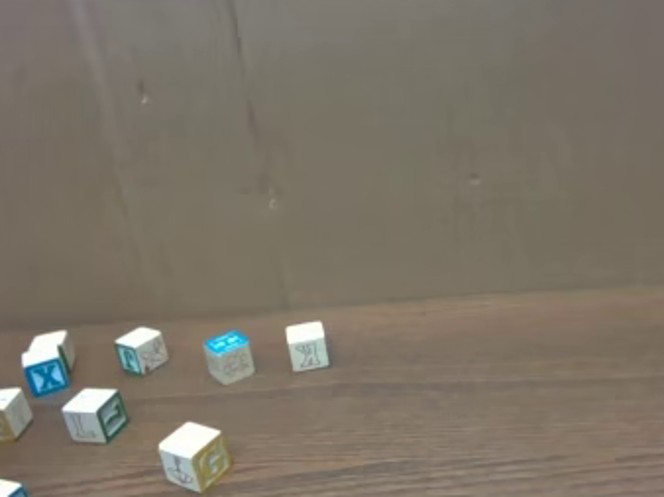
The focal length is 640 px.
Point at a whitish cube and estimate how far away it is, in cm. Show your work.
Pixel: (195, 456)
Opposite edges: (171, 479), (220, 431)
Span in pixels = √((220 - 171)² + (479 - 431)²) = 69 px
True span ≈ 4.5 cm
Depth = focal length × true span / span in pixels = 640 × 4.5 / 69 = 41.7 cm
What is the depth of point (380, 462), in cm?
40.9
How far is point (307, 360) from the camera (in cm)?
53.1
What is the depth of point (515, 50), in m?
0.532
